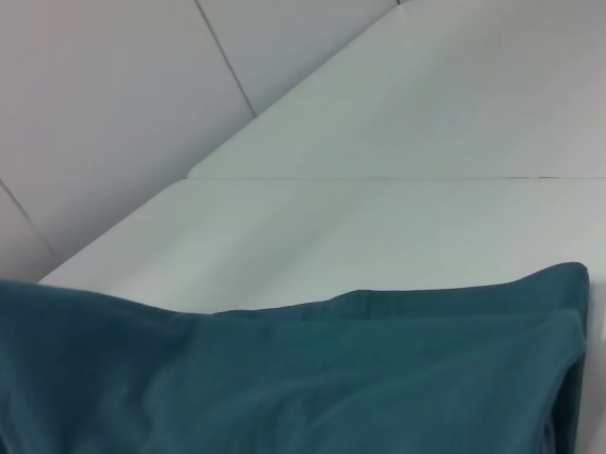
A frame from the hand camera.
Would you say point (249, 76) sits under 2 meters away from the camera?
yep
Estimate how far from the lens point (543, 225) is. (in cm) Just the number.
47.8
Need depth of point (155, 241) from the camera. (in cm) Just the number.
82.0
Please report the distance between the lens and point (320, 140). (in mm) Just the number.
855
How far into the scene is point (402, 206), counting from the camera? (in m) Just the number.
0.600
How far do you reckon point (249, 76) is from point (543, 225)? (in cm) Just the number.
73.9
